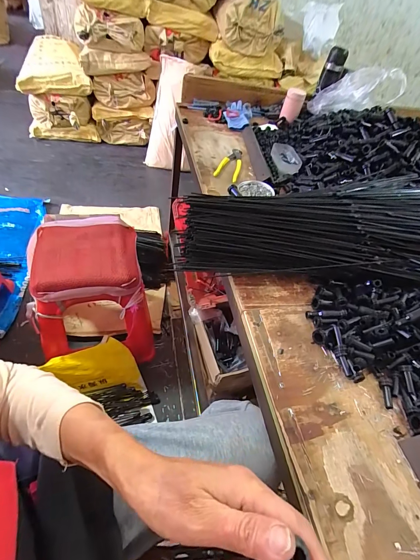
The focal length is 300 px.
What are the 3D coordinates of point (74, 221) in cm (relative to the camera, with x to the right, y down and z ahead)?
(-42.6, -18.2, 93.0)

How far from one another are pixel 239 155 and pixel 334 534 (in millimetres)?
809

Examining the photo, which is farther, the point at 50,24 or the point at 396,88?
the point at 50,24

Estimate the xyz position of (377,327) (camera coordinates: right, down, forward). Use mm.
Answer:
(265, 75, 469)

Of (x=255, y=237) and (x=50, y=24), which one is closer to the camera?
(x=255, y=237)

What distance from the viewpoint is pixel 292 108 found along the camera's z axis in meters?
1.002

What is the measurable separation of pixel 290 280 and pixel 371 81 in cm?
74.0

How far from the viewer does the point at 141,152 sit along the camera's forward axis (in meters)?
2.079

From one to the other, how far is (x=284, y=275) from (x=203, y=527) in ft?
1.437

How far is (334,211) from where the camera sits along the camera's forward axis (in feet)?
1.801

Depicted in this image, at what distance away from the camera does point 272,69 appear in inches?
69.91

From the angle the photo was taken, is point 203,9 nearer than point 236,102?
No

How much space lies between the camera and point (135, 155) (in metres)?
2.084

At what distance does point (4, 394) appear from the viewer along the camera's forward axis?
0.316 metres

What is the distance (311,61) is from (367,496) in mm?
2174

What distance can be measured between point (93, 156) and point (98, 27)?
2.291ft

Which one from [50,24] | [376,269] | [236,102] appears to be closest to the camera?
[376,269]

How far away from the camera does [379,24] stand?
81.80 inches

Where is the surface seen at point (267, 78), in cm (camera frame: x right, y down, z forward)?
(35.5, -124.8, 183.9)

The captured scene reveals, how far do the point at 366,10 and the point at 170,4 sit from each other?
4.411 feet

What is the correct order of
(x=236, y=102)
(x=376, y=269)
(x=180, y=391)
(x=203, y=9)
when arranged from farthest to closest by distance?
(x=203, y=9)
(x=180, y=391)
(x=236, y=102)
(x=376, y=269)

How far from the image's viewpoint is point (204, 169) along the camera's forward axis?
30.99 inches

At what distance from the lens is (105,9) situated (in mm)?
1614
